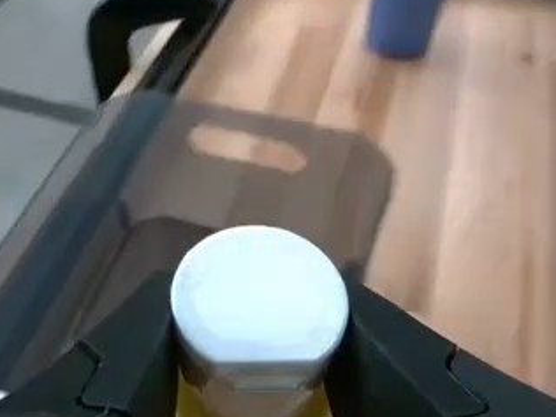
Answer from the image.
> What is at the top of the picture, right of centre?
It is a blue object that looks like a cup or container, partly cut off by the edge of the photo.
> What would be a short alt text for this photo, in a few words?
Gripper holding a white-capped item near a tray
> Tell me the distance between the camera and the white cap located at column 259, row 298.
89 mm
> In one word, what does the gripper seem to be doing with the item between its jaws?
Holding
